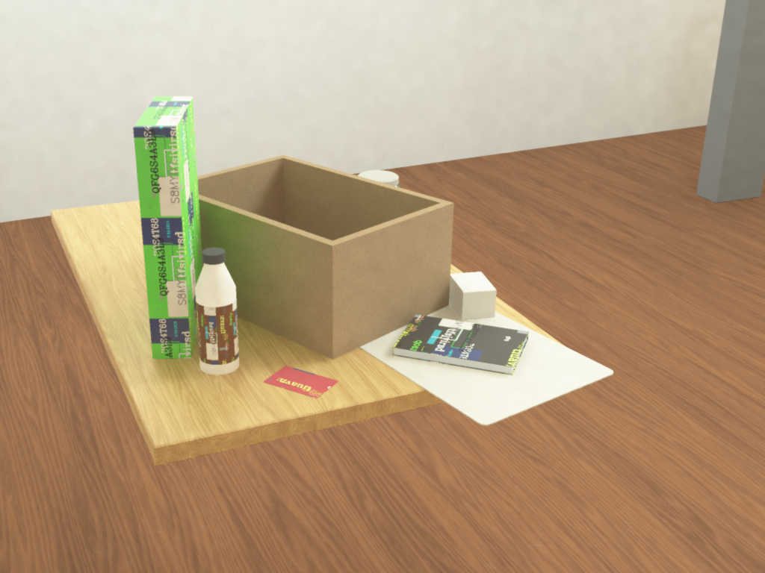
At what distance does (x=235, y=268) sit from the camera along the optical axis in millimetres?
1442

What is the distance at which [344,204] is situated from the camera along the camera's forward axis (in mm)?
1602

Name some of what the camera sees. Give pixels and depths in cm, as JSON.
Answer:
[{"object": "box", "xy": [472, 295], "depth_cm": 146.3}, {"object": "book", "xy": [462, 344], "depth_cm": 137.0}]

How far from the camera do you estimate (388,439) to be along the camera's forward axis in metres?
2.52

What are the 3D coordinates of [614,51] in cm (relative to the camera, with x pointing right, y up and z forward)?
(127.6, 129.2, 530.5)

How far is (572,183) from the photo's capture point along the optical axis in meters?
4.68

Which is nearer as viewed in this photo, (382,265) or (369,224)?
(382,265)

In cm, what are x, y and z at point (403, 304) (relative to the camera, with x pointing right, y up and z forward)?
(3.1, -2.6, 143.5)

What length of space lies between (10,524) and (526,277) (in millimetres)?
2041

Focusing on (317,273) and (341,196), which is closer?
(317,273)

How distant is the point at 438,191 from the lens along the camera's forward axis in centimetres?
452.7

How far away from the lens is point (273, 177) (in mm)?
1671

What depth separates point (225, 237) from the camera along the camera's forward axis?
1438 mm

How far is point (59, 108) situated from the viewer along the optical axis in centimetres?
397.3

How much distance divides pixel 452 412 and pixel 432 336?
1.30 m

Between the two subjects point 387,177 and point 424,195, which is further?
point 387,177

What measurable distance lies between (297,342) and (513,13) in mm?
3880

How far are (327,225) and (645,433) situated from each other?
1.32 meters
